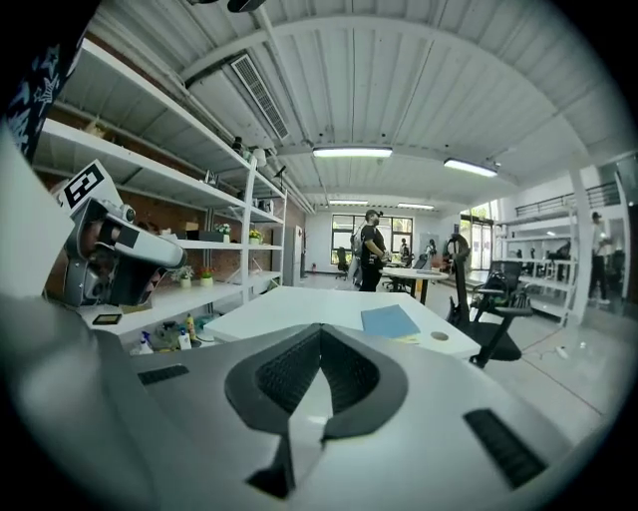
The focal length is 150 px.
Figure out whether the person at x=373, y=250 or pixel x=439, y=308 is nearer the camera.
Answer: the person at x=373, y=250
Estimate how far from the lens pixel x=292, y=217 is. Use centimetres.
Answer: approx. 464.4 centimetres
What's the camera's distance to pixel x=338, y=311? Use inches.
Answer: approx. 22.4 inches
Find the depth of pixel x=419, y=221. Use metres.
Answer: approx. 5.024 metres
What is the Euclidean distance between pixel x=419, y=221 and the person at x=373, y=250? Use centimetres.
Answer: approx. 438.5 centimetres
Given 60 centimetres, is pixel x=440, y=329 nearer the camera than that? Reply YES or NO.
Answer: YES
